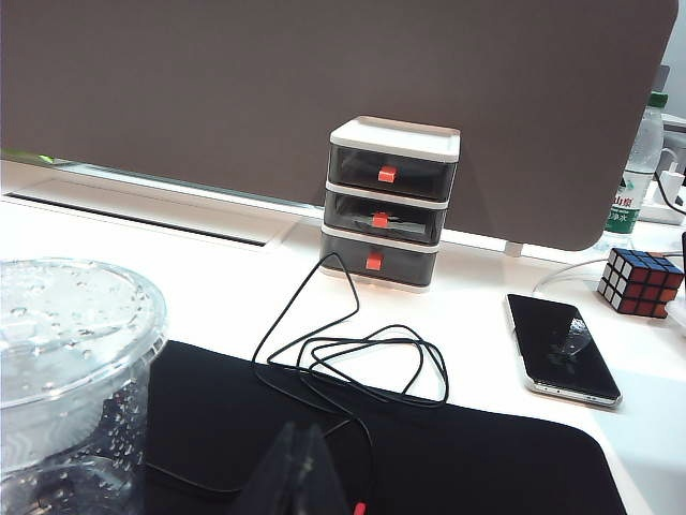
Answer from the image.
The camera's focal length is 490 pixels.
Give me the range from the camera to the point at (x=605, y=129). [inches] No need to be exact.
About 23 in.
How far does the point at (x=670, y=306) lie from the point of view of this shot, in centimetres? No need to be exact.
About 55 cm.
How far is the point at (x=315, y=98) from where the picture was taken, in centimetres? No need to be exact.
65 cm from the camera.
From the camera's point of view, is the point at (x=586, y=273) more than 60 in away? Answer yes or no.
No
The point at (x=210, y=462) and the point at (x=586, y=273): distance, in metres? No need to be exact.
About 0.54 m, straight-line.
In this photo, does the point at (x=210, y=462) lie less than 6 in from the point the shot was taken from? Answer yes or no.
No
